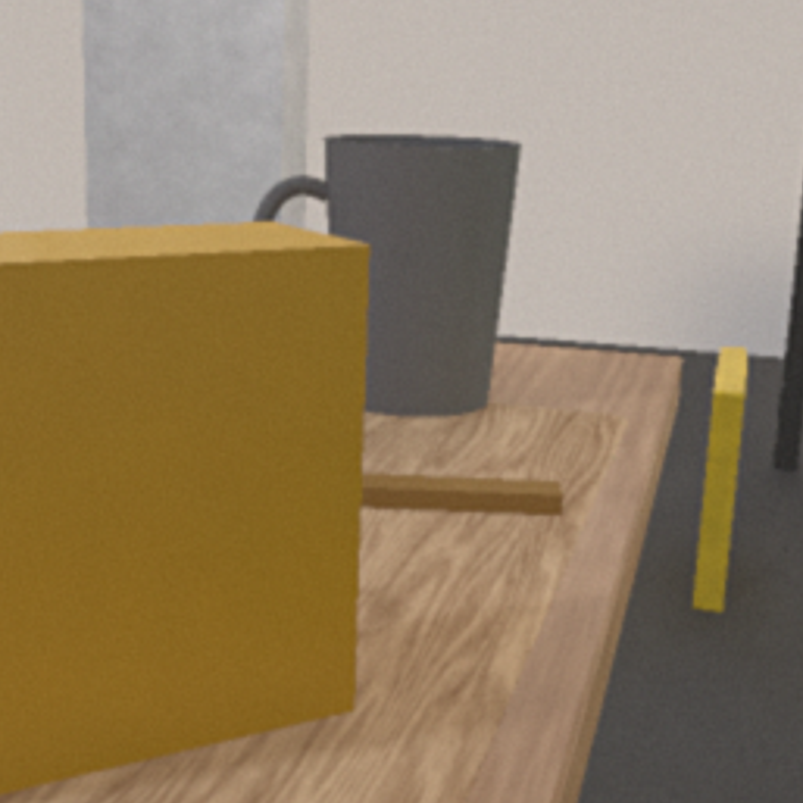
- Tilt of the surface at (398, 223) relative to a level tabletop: 86°
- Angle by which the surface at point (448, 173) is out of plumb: 4°
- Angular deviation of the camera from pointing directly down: 77°
